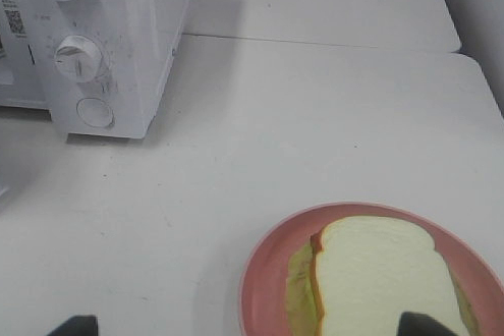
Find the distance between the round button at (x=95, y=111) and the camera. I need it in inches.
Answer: I'd estimate 19.7 inches.
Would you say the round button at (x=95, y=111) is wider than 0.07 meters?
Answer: No
